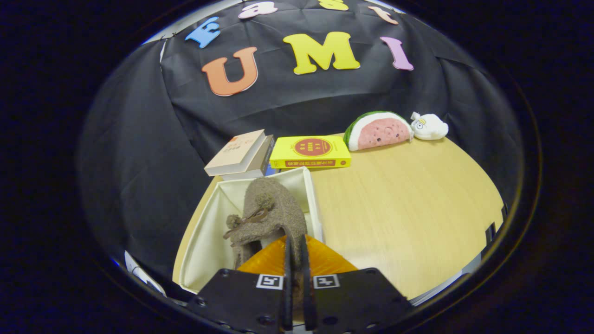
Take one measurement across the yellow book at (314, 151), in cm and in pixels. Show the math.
True span: about 26.4 cm
Edge pixels: (272, 152), (348, 151)
Span in pixels = sqrt((348 - 272)^2 + (152 - 151)^2) = 76 px
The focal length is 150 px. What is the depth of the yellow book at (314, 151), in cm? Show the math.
Depth = focal length * true span / span in pixels = 150 * 26.4 / 76 = 52.1 cm
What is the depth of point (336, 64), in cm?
56.7
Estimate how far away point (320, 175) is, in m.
0.484
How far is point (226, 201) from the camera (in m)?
0.278
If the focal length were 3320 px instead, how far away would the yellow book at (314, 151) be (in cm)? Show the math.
Depth = focal length * true span / span in pixels = 3320 * 26.4 / 76 = 1153.3 cm
